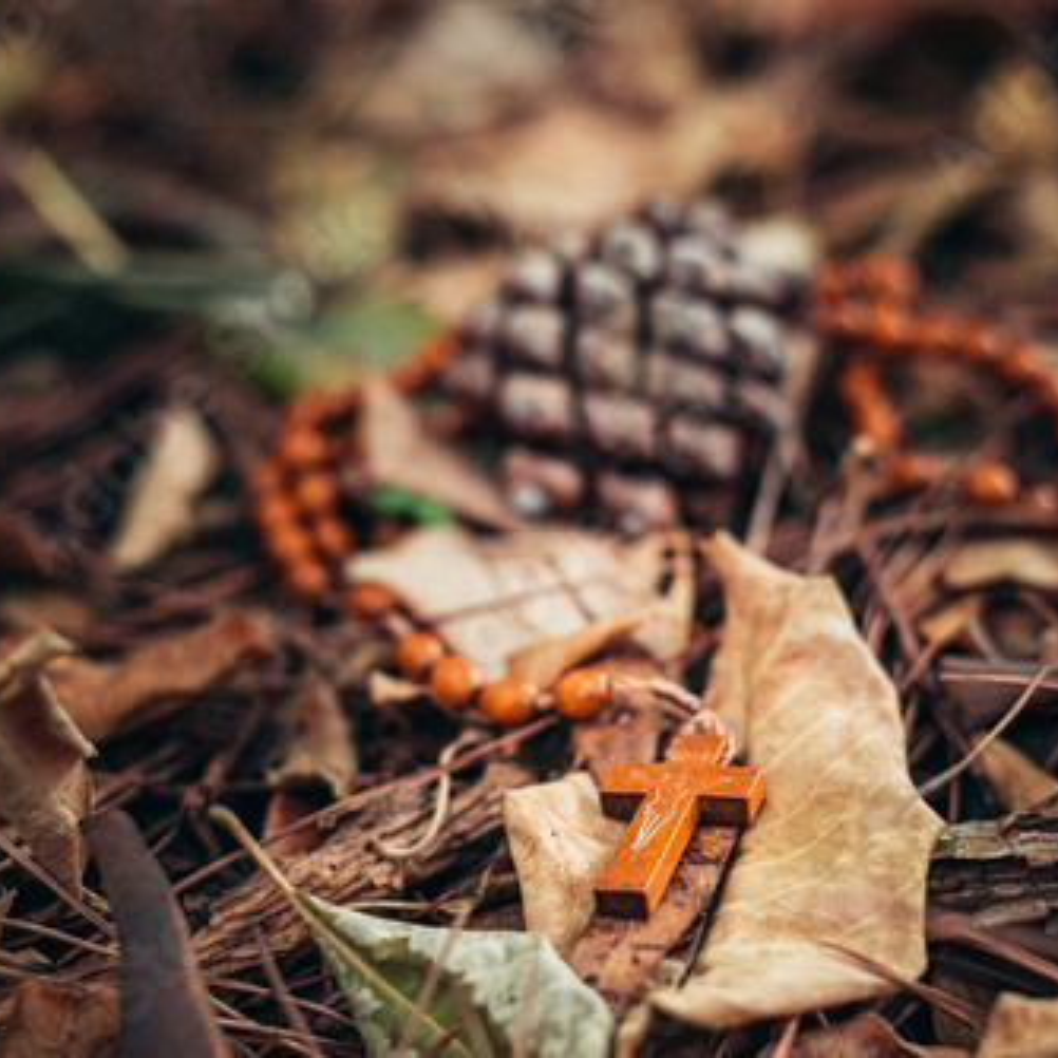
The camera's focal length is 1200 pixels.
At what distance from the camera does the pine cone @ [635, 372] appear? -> 9.0 in from the camera.
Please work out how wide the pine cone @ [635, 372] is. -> I'd put it at 2.3 in.
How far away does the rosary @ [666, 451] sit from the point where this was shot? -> Approximately 8.8 in.
